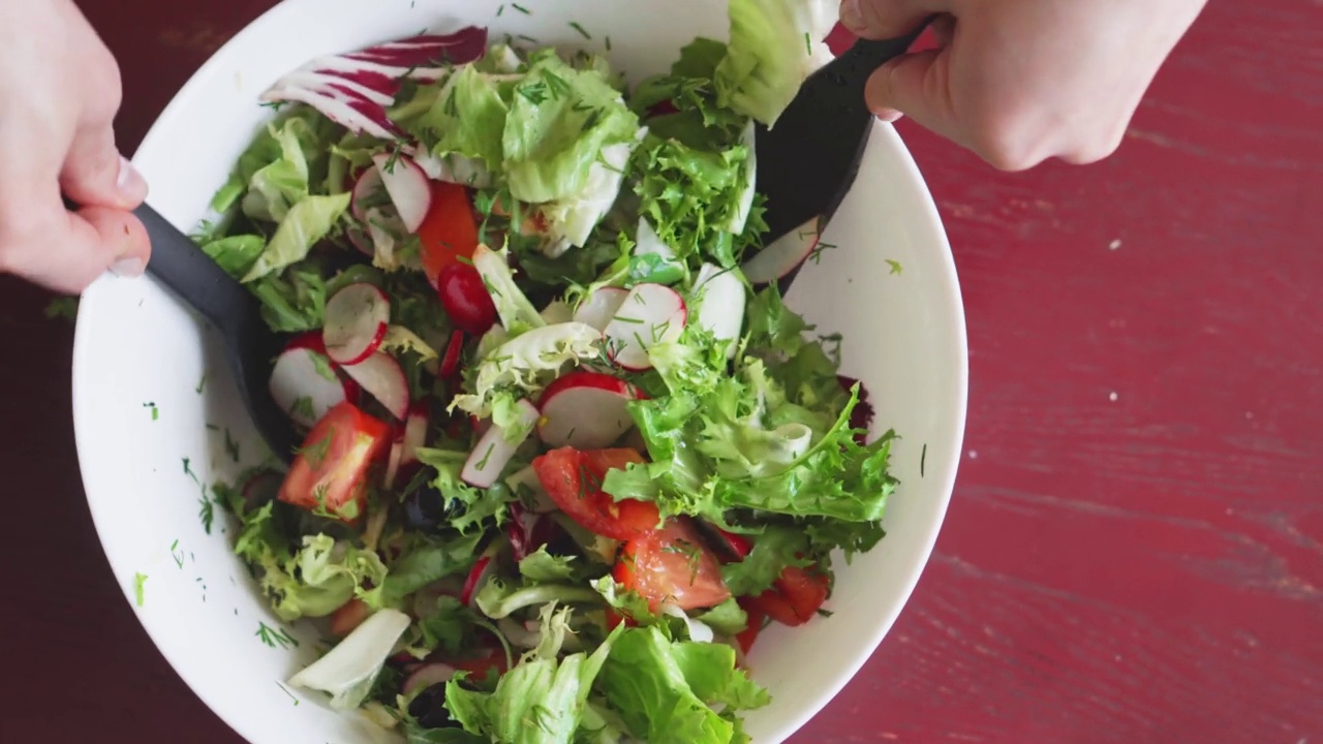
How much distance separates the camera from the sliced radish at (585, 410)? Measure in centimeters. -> ~41.2 centimeters.
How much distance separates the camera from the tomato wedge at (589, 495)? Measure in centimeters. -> ~40.2 centimeters.
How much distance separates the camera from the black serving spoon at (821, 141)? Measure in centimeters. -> ~41.0 centimeters.
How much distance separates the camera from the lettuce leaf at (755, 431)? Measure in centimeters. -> ~40.3 centimeters.
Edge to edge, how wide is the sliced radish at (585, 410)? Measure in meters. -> ~0.032 meters.
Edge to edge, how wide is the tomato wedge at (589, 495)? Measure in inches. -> ~1.1 inches.
